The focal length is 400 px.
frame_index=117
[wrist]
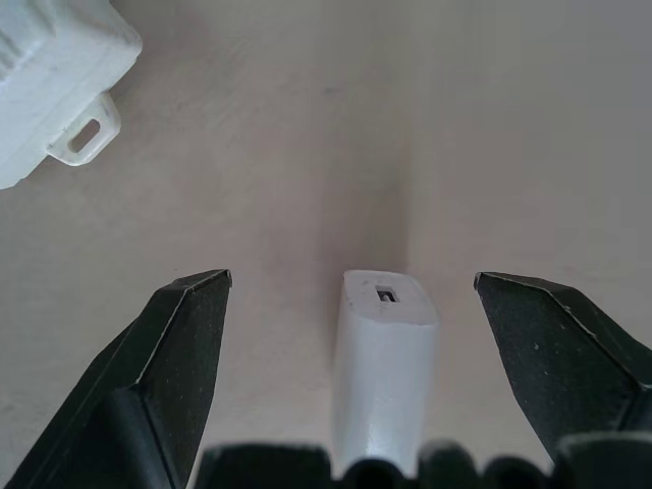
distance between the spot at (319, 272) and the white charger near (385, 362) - 1.6 in.
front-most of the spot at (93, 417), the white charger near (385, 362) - The spot at (93, 417).
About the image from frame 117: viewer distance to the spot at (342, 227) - 5.2 in.
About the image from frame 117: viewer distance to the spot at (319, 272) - 5.3 in.
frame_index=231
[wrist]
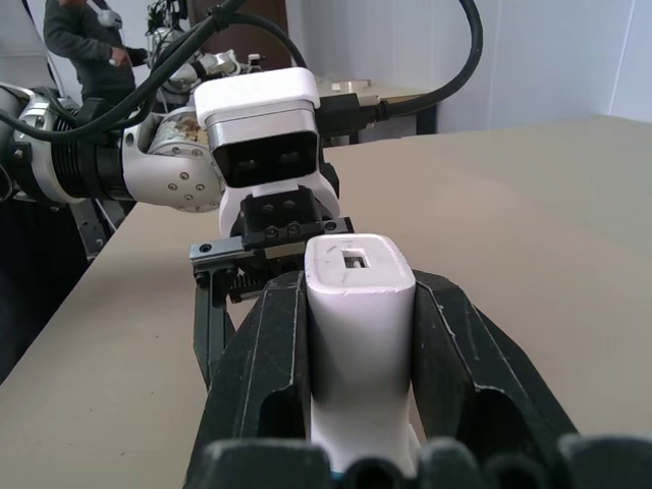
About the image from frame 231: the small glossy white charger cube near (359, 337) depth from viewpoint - 3.1 in.
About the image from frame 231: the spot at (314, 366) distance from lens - 3.3 in.
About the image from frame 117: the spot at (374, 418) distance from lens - 4.3 in.
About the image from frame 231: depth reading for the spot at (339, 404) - 3.4 in.
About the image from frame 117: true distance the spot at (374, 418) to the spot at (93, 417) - 2.9 in.
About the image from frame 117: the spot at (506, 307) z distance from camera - 3.6 in.
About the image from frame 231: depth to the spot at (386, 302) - 3.0 in.
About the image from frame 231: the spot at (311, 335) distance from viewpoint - 3.2 in.
